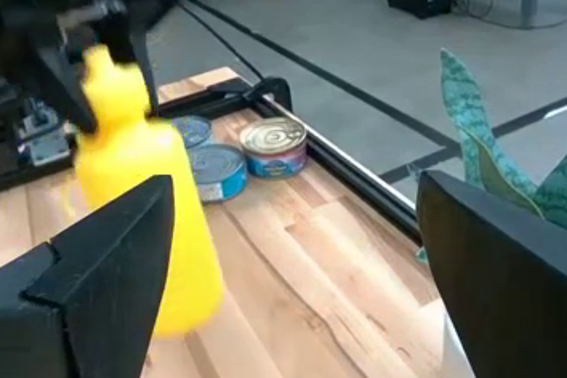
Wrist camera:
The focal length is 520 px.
How far away is the yellow bottle at column 135, row 149 from the hand's fingertips? I need it in inches. Digits only. 9.0
